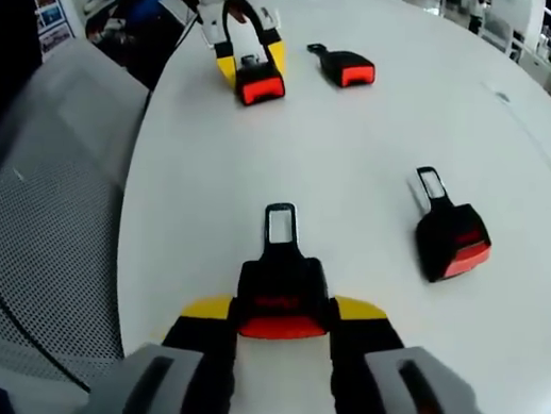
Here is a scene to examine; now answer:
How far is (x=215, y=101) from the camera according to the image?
255mm

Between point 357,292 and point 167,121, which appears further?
point 167,121

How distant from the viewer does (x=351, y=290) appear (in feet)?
0.426

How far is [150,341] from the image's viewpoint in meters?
0.125

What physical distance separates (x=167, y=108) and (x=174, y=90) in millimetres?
50

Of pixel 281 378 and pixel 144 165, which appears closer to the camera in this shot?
pixel 281 378

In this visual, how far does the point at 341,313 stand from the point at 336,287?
0.042m

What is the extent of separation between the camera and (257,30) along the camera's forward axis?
225mm

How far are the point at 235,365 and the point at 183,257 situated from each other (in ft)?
0.285

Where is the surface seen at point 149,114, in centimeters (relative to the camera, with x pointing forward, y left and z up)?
(27.5, 18.6, 13.5)

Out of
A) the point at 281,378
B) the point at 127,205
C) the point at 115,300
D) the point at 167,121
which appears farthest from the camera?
the point at 167,121

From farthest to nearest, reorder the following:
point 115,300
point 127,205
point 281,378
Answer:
point 127,205 → point 115,300 → point 281,378

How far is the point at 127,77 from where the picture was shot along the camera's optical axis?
27.6 centimetres

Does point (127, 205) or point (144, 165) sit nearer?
point (127, 205)

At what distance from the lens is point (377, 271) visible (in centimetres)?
13.3

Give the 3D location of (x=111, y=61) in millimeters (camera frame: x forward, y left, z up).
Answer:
(243, 279, 244)

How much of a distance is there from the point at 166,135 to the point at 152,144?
0.066 ft

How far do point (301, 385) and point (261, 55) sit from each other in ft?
1.372

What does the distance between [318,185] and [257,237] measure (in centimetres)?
6.1

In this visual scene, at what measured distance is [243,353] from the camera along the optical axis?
0.118 metres

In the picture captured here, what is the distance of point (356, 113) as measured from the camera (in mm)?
208

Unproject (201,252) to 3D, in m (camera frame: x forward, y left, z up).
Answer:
(0.157, 0.054, -0.034)

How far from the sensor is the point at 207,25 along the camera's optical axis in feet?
0.653
